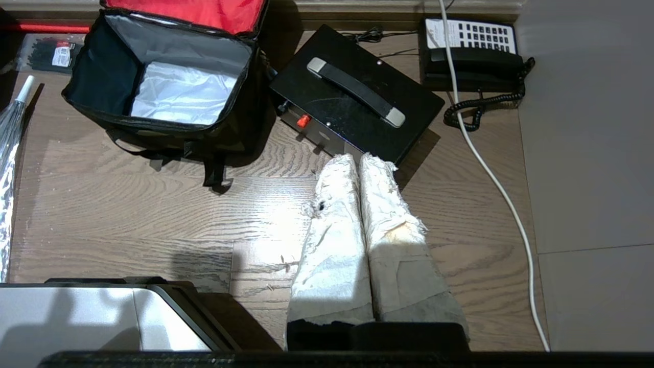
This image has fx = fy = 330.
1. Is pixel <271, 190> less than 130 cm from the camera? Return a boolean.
true
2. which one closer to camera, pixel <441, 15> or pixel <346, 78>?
pixel <346, 78>
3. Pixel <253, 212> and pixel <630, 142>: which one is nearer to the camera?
pixel <630, 142>
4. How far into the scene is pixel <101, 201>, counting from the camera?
69.1 cm
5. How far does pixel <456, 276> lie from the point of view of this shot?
64.4 cm
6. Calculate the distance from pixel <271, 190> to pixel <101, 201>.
35.8 cm
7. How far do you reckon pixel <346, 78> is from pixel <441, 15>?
33.2 cm
